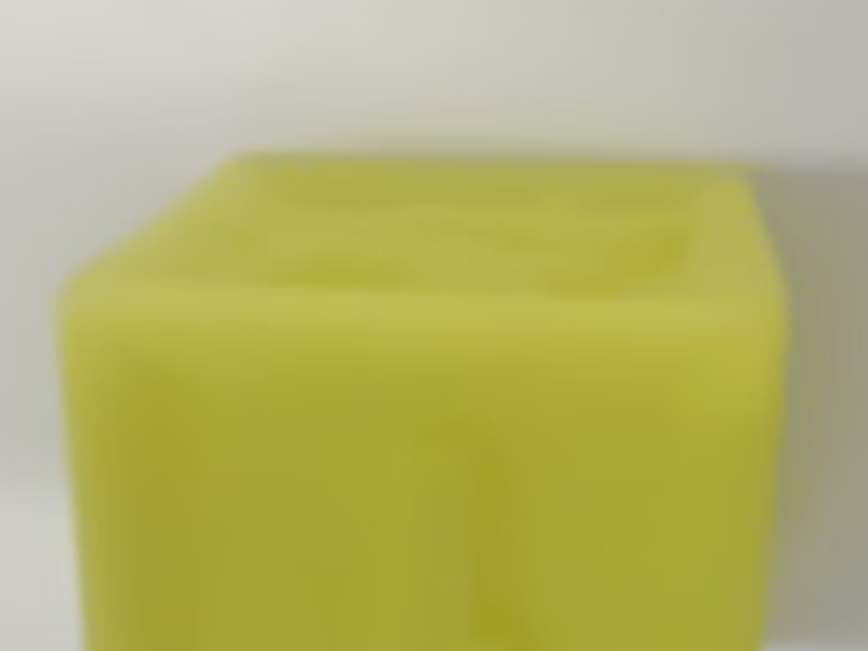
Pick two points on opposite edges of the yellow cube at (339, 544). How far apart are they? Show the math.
Real span ≈ 5.3 cm
Endpoints: (80, 539), (763, 553)
Apparent span = sqrt((763 - 80)^2 + (553 - 539)^2) = 683 px
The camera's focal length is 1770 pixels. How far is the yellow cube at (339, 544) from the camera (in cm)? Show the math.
Depth = focal length * real span / apparent span = 1770 * 5.3 / 683 = 13.7 cm
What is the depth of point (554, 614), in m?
0.139
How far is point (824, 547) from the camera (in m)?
0.191
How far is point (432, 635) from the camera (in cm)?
14.0
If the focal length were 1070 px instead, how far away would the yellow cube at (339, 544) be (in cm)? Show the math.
Depth = focal length * real span / apparent span = 1070 * 5.3 / 683 = 8.3 cm
